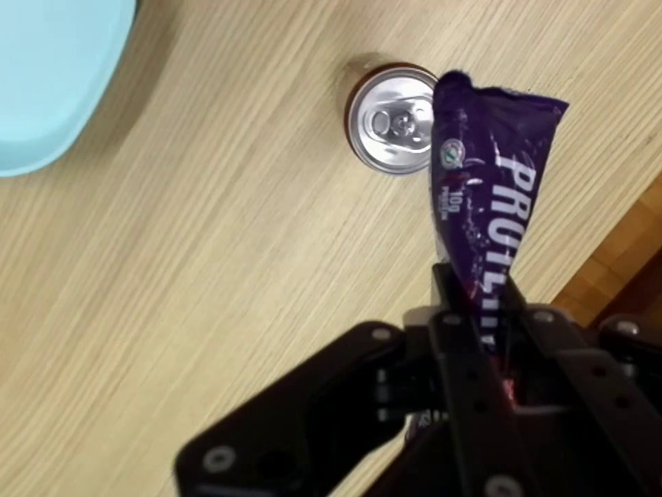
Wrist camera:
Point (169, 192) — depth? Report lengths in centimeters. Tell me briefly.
36.3 cm, roughly.
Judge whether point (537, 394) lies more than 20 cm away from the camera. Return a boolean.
False
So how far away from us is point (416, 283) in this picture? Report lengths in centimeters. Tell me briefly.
40.5 cm or so.
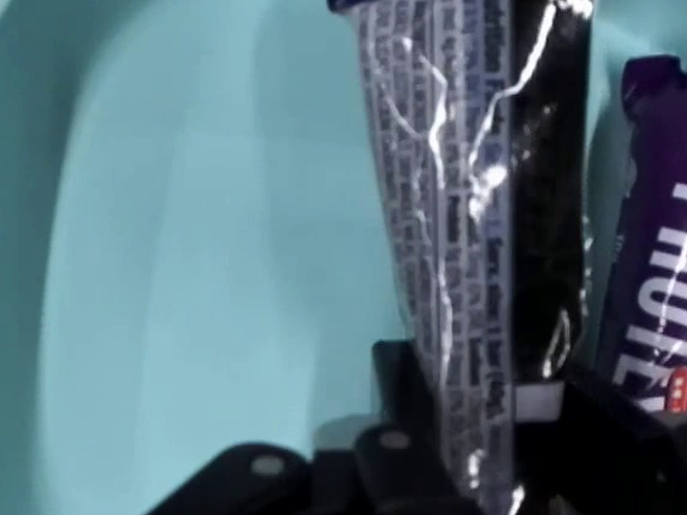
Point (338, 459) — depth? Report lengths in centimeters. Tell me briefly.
12.6 cm, roughly.
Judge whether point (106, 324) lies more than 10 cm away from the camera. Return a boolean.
True
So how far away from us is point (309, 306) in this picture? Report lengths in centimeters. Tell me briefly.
19.5 cm or so.
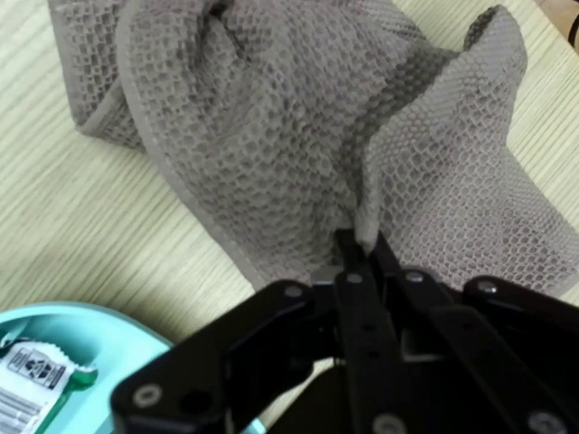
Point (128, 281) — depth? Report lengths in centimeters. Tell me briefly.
22.3 cm, roughly.
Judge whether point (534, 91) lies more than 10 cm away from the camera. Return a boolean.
True
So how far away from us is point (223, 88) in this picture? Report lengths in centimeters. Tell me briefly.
16.8 cm or so.
